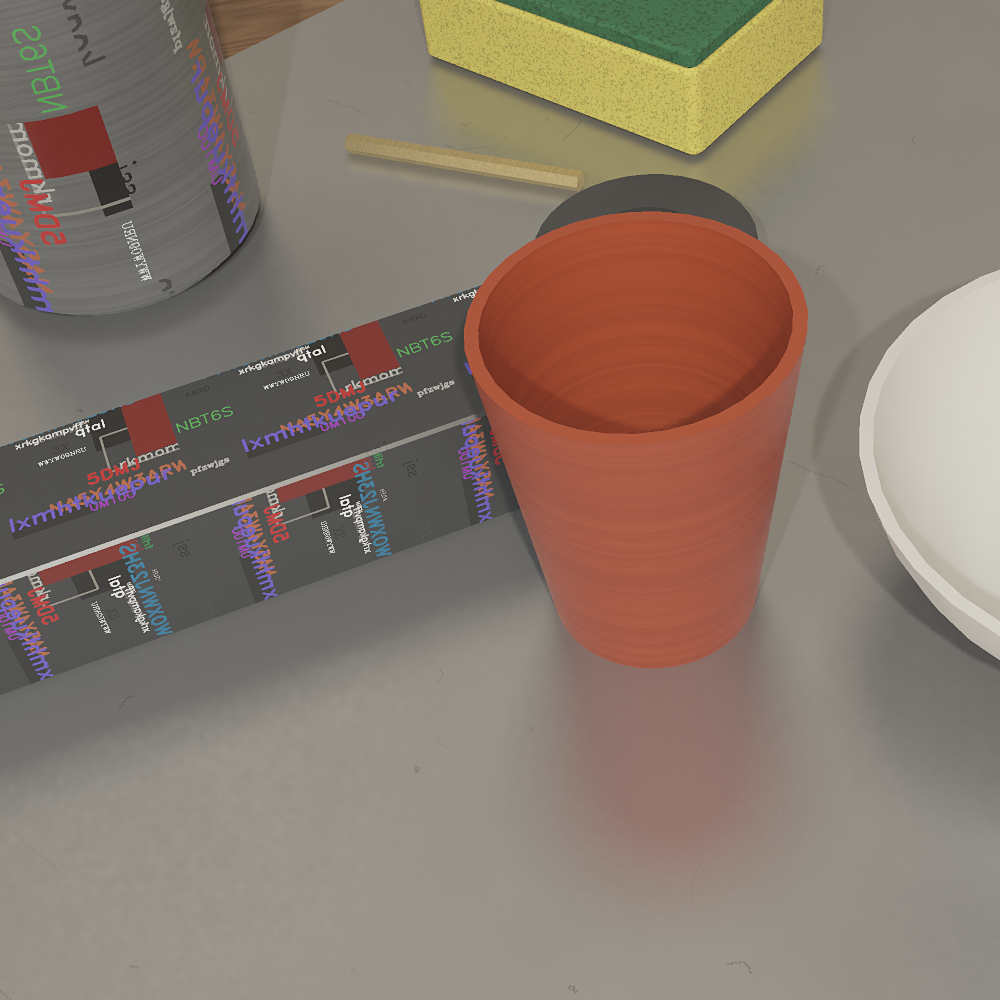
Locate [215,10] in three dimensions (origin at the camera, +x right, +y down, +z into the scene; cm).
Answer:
(-10.3, -17.7, 61.3)

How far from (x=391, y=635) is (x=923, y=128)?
23.9 centimetres

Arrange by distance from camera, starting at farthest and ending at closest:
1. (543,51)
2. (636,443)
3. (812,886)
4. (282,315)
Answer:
(543,51)
(282,315)
(812,886)
(636,443)

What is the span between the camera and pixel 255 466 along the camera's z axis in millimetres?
402

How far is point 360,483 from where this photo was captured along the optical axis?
1.332 ft

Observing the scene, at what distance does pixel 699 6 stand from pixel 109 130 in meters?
0.18

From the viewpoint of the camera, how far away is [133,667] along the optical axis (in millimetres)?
414

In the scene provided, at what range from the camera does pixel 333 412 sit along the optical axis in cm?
41.1

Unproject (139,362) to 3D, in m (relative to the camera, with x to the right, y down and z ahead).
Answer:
(-0.104, -0.040, 0.489)

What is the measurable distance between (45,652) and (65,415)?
93mm

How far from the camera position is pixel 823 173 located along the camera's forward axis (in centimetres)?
50.9

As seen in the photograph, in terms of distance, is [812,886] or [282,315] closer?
[812,886]

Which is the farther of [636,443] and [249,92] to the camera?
[249,92]

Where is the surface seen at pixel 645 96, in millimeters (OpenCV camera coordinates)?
(44, -123, 516)

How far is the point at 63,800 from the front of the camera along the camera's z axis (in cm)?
39.0

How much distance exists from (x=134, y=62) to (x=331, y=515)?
0.14 meters

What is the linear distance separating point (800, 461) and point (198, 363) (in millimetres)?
174

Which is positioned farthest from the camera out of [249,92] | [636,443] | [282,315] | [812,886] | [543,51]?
[249,92]

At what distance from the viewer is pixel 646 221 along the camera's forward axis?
0.37 metres

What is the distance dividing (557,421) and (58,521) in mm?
119

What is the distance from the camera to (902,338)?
0.40 m

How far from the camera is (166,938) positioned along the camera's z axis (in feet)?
1.19

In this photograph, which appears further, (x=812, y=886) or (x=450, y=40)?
(x=450, y=40)
